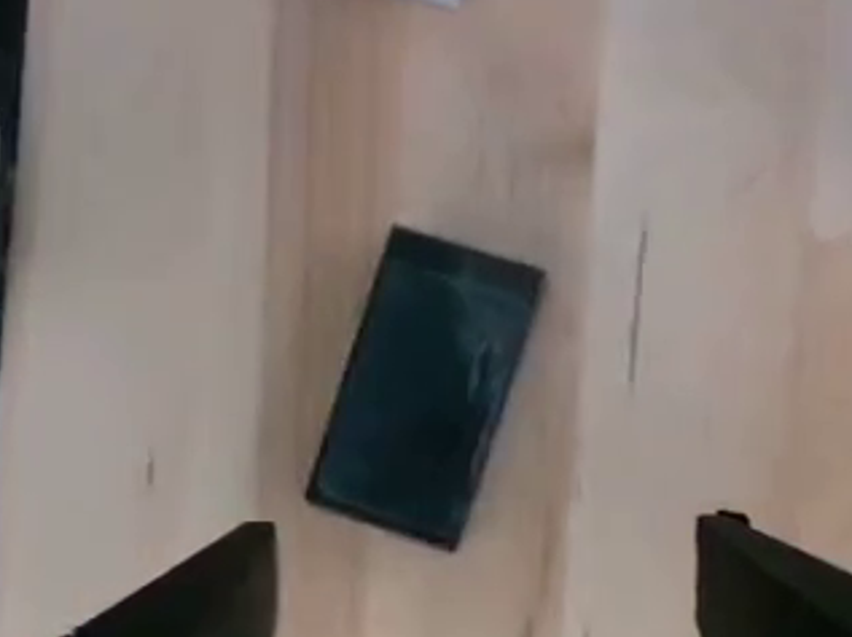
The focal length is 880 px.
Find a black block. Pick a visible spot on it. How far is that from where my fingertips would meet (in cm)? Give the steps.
Where the fingertips would meet: at (508, 565), depth ≈ 10.9 cm
Black block: at (428, 388), depth ≈ 18.0 cm
Forward = object depth − fingertip depth = 18.0 − 10.9 = 7.1 cm
Right of the fingertips ≈ -0.9 cm
Down from the fingertips ≈ -2.4 cm
Total distance = √(forward² + right² + down²) = √(7.1² + (-0.9)² + (-2.4)²) = 7.5 cm
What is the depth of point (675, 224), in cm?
18.9
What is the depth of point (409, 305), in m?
0.181
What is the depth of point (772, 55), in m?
0.187
